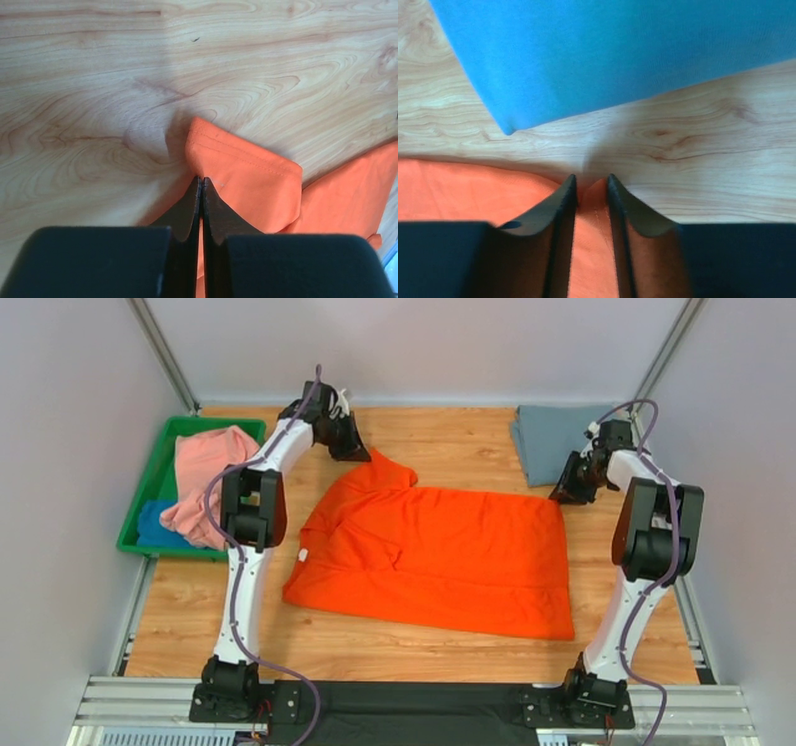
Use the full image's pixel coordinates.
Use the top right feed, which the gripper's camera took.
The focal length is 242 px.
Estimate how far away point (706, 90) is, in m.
0.108
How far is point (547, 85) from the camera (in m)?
0.109
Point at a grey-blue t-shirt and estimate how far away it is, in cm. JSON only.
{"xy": [615, 56], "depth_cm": 8.9}
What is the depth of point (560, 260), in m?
0.080
